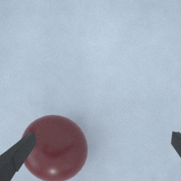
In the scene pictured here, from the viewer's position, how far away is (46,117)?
18.9 centimetres

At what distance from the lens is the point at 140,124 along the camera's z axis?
222 mm

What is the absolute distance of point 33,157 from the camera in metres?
0.165

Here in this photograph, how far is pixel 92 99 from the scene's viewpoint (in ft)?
0.781

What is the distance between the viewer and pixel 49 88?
9.87 inches

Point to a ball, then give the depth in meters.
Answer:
(56, 149), 0.165 meters

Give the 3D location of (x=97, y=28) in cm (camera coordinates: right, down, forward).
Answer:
(0.9, -8.3, 25.7)

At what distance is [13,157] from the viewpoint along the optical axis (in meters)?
0.106

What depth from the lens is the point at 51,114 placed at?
243 mm

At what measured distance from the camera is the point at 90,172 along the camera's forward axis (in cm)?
22.0

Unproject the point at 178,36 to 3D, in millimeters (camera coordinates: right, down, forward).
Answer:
(115, -71, 236)
